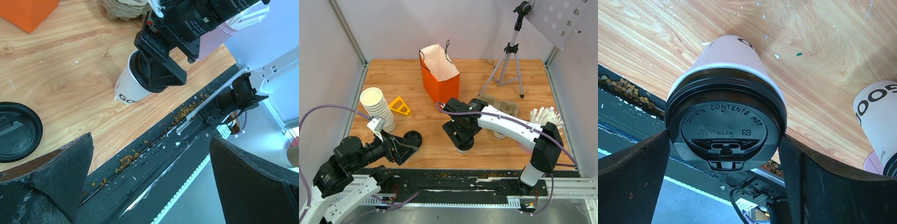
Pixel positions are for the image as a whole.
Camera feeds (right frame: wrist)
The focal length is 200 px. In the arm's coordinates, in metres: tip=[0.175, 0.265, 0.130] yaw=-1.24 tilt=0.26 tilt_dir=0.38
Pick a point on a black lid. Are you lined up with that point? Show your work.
Black lid: pixel (722, 126)
Spot straight below the gripper: (723, 134)
Offset right in the picture ≈ 0.000 m
Offset up in the picture ≈ 0.020 m
Picture right, in the arm's axes = (cos(yaw), sin(yaw)) = (cos(-1.24), sin(-1.24)) = (0.325, -0.946)
Picture up, in the arm's axes = (-sin(yaw), cos(yaw)) = (0.946, 0.325)
Move = offset right * picture right + offset up * picture up = 0.000 * (0.325, -0.946) + 0.020 * (0.946, 0.325) = (0.019, 0.007) m
Target = tip + move = (0.175, 0.265) + (0.019, 0.007) = (0.194, 0.272) m
Length of the move = sqrt(0.019^2 + 0.007^2) = 0.02025 m
Lined up (within 0.02 m)? 0.02025 >= 0.02, so no
